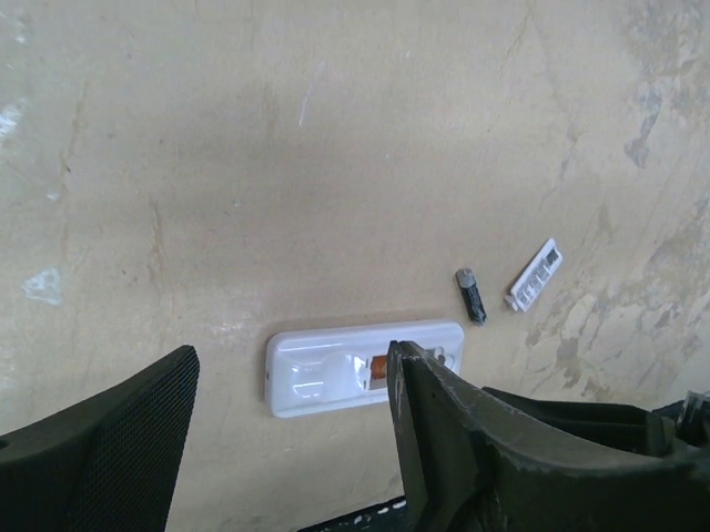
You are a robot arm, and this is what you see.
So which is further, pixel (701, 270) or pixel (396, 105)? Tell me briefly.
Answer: Pixel (701, 270), I'd say.
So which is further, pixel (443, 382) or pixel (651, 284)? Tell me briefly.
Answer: Pixel (651, 284), I'd say.
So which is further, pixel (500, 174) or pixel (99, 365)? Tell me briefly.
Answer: Pixel (500, 174), I'd say.
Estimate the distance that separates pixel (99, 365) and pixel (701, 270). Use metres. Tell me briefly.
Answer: About 0.520 m.
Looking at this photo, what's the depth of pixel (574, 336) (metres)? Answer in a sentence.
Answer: I'd say 0.400 m.
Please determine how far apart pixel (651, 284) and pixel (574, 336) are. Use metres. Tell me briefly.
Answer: 0.100 m
